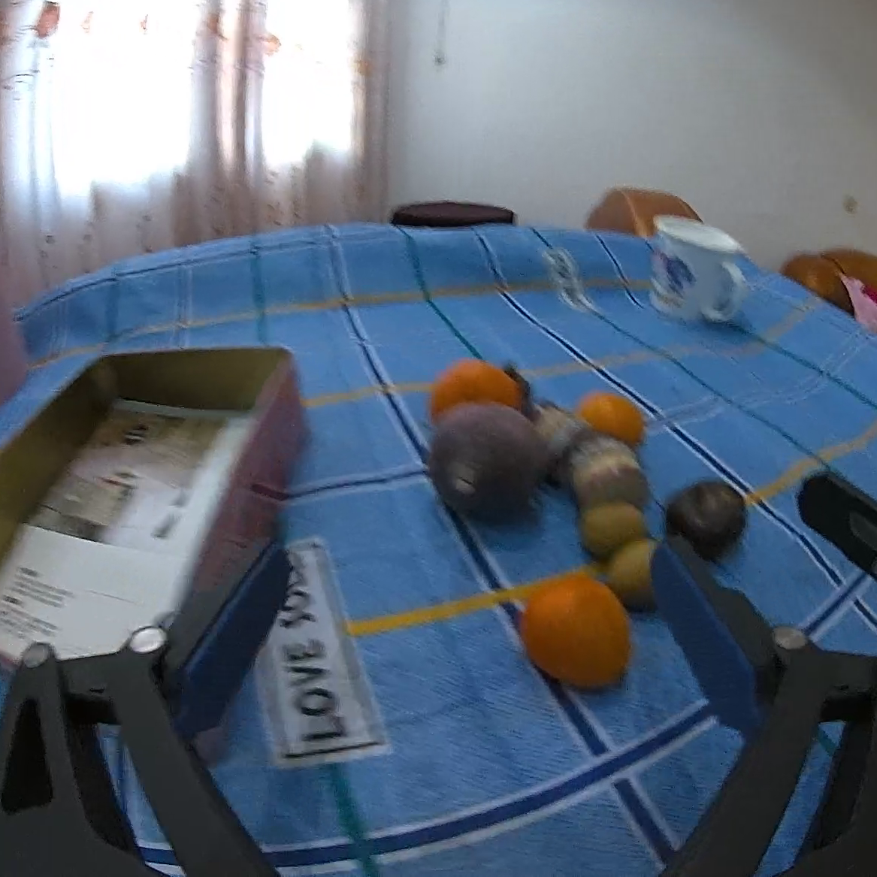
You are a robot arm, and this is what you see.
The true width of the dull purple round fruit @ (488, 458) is 1.9 inches.
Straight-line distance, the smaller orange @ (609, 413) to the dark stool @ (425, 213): 78.7 inches.
